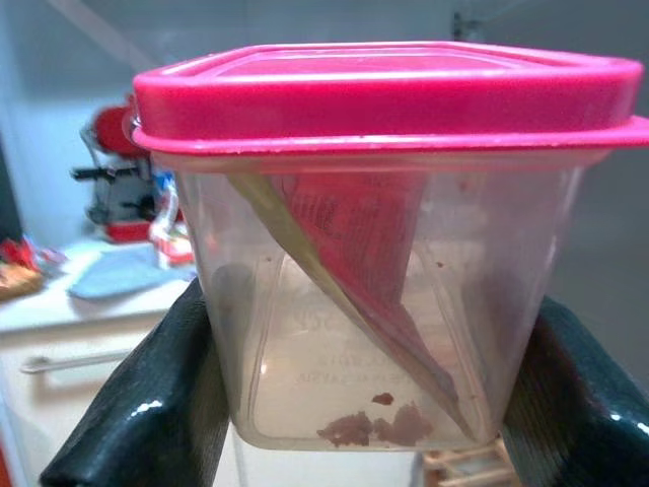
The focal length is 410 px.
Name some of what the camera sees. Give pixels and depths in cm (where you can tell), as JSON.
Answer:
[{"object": "red packet", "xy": [356, 234], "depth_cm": 6.2}, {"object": "pink lid", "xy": [390, 91], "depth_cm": 5.2}, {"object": "clear plastic container", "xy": [376, 303]}]

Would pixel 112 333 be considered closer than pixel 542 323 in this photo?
No

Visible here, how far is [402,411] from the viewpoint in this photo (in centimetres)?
8.0

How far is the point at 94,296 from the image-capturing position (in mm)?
545

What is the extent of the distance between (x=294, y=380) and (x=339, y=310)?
0.02 m

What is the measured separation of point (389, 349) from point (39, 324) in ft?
2.04

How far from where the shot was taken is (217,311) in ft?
0.22

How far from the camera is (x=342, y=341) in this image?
0.241 feet

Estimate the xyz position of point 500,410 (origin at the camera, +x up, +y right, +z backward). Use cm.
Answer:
(-3.1, 3.2, -7.6)

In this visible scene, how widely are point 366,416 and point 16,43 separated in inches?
45.47

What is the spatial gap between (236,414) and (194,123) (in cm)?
5.7

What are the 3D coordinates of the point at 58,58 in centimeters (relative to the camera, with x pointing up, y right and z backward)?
(42.1, -60.6, -90.4)

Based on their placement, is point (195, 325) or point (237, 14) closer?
point (195, 325)

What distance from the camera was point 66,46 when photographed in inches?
35.52

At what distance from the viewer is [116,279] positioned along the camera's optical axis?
58.6 centimetres

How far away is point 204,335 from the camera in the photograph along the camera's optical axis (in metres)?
0.07

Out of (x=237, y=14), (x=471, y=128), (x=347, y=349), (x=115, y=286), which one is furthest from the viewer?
(x=237, y=14)

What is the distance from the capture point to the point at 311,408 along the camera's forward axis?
0.269ft
